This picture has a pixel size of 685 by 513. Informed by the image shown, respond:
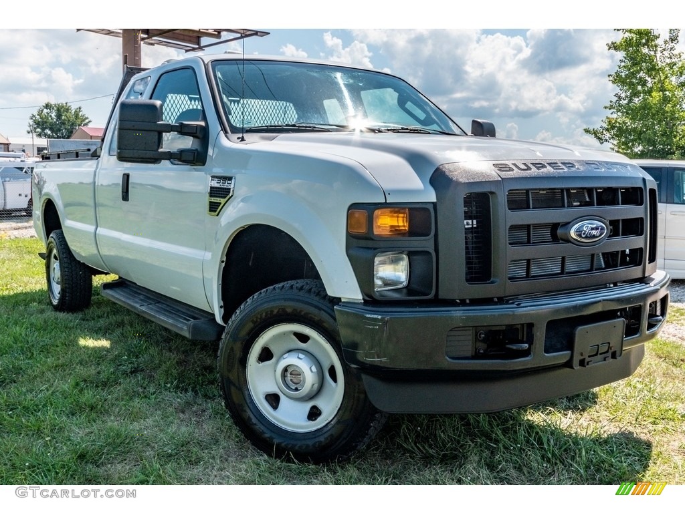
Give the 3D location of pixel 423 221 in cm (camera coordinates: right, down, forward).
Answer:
(33, -15, 267)

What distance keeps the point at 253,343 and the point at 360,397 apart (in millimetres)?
647

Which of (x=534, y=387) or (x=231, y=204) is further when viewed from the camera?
(x=231, y=204)

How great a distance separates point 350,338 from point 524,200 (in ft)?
3.18

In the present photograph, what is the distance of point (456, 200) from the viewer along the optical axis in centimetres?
265

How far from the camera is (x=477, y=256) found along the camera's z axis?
2.74 metres

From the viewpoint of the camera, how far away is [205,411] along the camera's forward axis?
3824 millimetres

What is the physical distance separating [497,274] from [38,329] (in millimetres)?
4323

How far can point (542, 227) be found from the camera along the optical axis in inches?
113

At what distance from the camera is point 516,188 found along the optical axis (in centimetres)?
275

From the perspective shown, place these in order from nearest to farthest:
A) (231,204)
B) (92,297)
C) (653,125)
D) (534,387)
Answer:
(534,387), (231,204), (92,297), (653,125)

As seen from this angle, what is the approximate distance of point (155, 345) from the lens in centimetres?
504

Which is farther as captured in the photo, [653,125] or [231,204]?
[653,125]

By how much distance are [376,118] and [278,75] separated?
67 cm

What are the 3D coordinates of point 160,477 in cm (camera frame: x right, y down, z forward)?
(-85, 104, 302)

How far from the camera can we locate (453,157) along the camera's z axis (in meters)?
2.82

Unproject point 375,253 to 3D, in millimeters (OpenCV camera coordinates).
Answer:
(136, -12, 2654)

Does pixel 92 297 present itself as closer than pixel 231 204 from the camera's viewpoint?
No

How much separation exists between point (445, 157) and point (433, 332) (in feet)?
2.50

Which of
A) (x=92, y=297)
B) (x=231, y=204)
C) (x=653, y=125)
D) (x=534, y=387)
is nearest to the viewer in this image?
(x=534, y=387)

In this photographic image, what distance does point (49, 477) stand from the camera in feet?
9.79

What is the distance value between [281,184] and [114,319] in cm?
335

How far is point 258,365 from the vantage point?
323 cm
